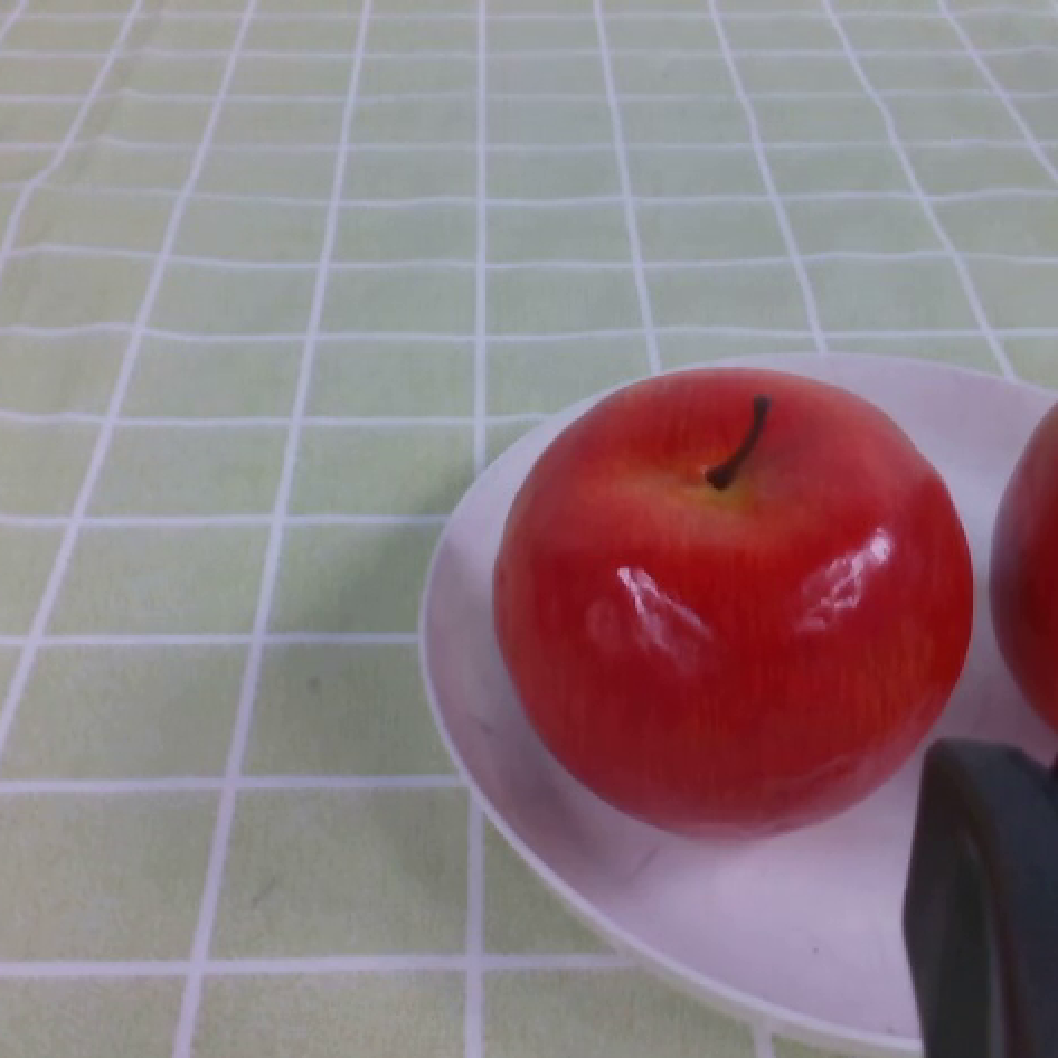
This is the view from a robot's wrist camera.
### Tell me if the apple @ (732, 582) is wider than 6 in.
No

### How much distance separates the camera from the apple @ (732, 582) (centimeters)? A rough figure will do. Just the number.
21

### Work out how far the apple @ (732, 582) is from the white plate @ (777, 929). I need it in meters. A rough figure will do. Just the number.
0.07

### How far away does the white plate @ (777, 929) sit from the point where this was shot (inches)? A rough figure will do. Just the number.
9

